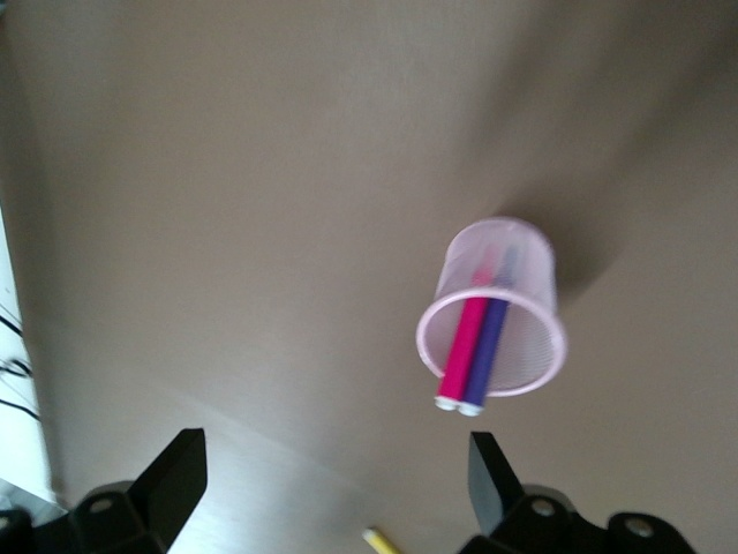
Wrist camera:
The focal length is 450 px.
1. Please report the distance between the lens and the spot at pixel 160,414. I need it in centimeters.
About 66.1cm
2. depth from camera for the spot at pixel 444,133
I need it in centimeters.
About 30.9cm
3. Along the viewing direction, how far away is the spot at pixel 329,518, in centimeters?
About 69.8cm
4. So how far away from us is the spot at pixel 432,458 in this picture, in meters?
About 0.528m
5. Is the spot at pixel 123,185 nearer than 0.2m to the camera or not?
No
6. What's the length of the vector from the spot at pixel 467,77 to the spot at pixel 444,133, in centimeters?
About 3.9cm
